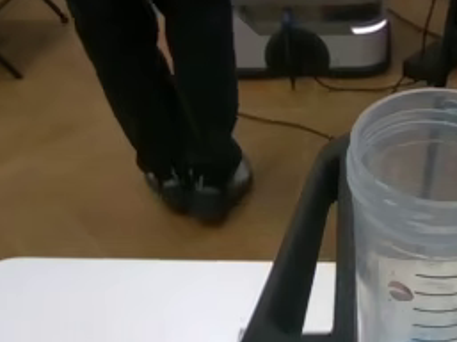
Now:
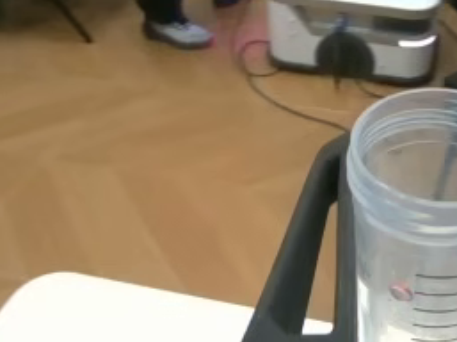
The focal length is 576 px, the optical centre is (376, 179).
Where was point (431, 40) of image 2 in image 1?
[382, 24]
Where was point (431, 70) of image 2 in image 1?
[387, 55]
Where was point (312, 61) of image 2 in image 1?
[263, 63]
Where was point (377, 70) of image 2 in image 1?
[333, 63]
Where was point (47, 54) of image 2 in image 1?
out of view
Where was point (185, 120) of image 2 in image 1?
hidden
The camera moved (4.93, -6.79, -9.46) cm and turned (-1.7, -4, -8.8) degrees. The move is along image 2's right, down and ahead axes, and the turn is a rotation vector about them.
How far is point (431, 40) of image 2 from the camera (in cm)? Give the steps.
In image 1: (382, 24)
Lens distortion: small
Without the rotation = (382, 24) rotated by (1.7, 4, 8.8) degrees = (448, 11)
Parallax in y = 11 - 40 = -29 px
Pixels from centre = 11 - 179 = -168 px
Depth = (focal length * move down - pixels from centre * move ahead) / parallax = (576 * (-6.79) - (-168) * (-9.46)) / (-29) = (-3911.04 - 1589.28) / (-29) = -5500.32 / (-29) = 189.7 cm
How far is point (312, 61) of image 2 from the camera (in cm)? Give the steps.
In image 1: (263, 63)
Lens distortion: small
Without the rotation = (263, 63) rotated by (1.7, 4, 8.8) degrees = (324, 34)
Parallax in y = 34 - 61 = -27 px
Pixels from centre = 34 - 179 = -145 px
Depth = (focal length * move down - pixels from centre * move ahead) / parallax = (576 * (-6.79) - (-145) * (-9.46)) / (-27) = (-3911.04 - 1371.7) / (-27) = -5282.74 / (-27) = 195.7 cm
